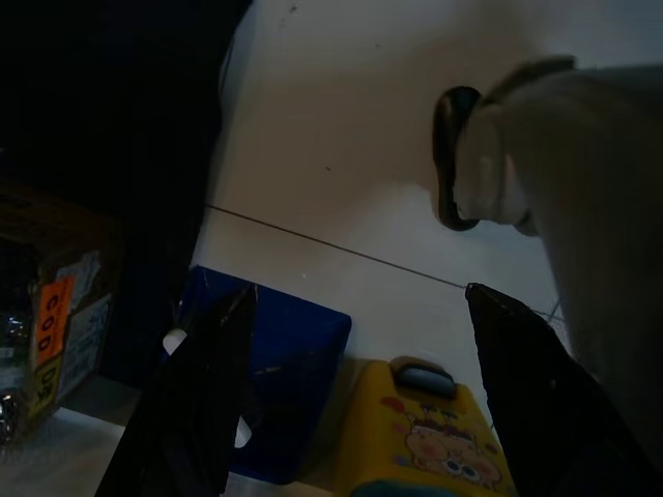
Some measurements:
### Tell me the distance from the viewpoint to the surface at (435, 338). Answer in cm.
65.0 centimeters

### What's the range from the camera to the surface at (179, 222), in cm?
57.5 centimeters

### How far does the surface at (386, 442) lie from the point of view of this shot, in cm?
46.9 centimeters

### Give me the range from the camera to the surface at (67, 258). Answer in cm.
45.1 centimeters

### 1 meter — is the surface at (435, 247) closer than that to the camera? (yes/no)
yes

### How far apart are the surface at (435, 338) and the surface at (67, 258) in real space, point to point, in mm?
512 millimeters

